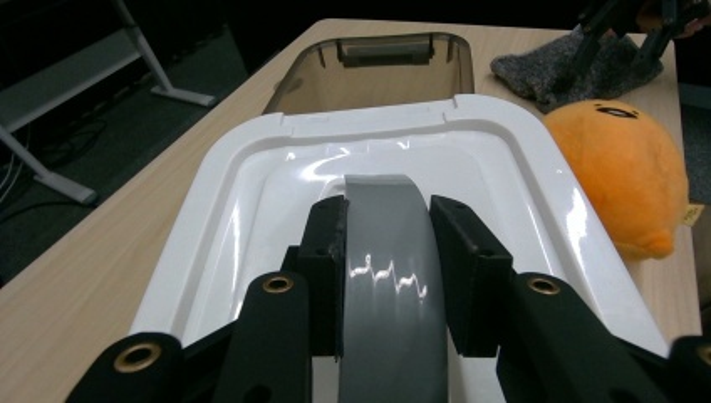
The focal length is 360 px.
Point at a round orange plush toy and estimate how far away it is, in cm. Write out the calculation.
Location: (626, 180)
Opposite edges: (591, 101), (673, 243)
Span in pixels = sqrt((673 - 591)**2 + (243 - 101)**2) = 164 px
True span ~ 12.2 cm
Depth = focal length * true span / span in pixels = 360 * 12.2 / 164 = 26.8 cm
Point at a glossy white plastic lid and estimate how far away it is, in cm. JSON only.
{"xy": [252, 193], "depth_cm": 20.6}
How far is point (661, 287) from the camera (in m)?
0.281
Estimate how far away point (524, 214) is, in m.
0.177
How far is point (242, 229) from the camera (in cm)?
19.5
